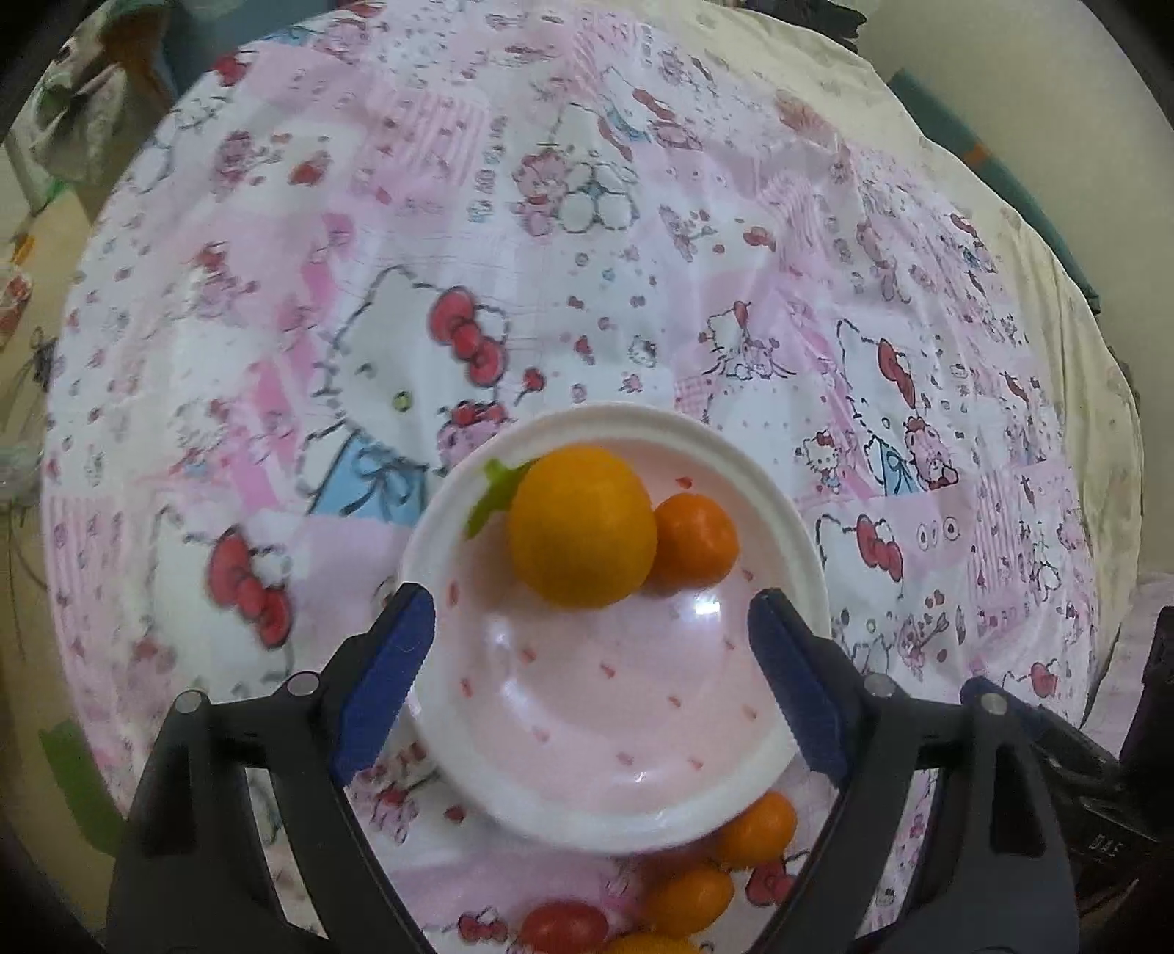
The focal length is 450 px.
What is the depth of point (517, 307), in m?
0.229
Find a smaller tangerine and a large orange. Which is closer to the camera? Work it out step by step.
Smaller tangerine: pixel (695, 541), depth ≈ 18.8 cm
Large orange: pixel (582, 528), depth ≈ 15.2 cm
Comparison: 15.2 < 18.8
Closer to the camera: large orange
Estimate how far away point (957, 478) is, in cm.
27.0
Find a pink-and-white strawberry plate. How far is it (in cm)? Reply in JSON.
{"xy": [734, 795], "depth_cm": 15.6}
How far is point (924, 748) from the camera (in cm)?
5.0
